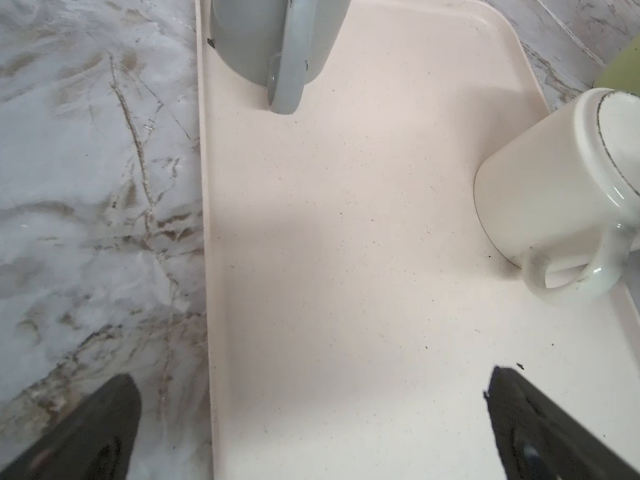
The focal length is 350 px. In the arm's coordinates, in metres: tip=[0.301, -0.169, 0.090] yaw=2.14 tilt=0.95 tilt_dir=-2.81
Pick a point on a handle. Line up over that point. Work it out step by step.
Handle: at (285, 81)
Going straight down, the gripper lands at: (264, 382)
Offset right in the picture ~ -0.006 m, ignoring height (the point only appears right of the landing spot because of the viewpoint)
Offset up in the picture ~ 0.126 m
Picture right, in the arm's axes = (cos(yaw), sin(yaw)) = (cos(2.14), sin(2.14)) = (-0.539, 0.842)
Picture up, in the arm's axes = (-sin(yaw), cos(yaw)) = (-0.842, -0.539)
Move = offset right * picture right + offset up * picture up = -0.006 * (-0.539, 0.842) + 0.126 * (-0.842, -0.539) = (-0.103, -0.073) m
Target = tip + move = (0.301, -0.169) + (-0.103, -0.073) = (0.198, -0.242) m
Distance to move = sqrt((-0.103)**2 + (-0.073)**2) = 0.126 m
Lined up before moving (within 0.02 m)? 0.126 >= 0.02, so no
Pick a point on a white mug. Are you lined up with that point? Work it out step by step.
White mug: at (590, 188)
Going straight down, the gripper lands at: (264, 382)
Offset right in the picture ~ 0.142 m
Offset up in the picture ~ 0.080 m
Picture right, in the arm's axes = (cos(yaw), sin(yaw)) = (cos(2.14), sin(2.14)) = (-0.539, 0.842)
Picture up, in the arm's axes = (-sin(yaw), cos(yaw)) = (-0.842, -0.539)
Move = offset right * picture right + offset up * picture up = 0.142 * (-0.539, 0.842) + 0.080 * (-0.842, -0.539) = (-0.144, 0.076) m
Target = tip + move = (0.301, -0.169) + (-0.144, 0.076) = (0.157, -0.093) m
Distance to move = sqrt((-0.144)**2 + 0.076**2) = 0.163 m
Lined up (within 0.02 m)? 0.163 >= 0.02, so no
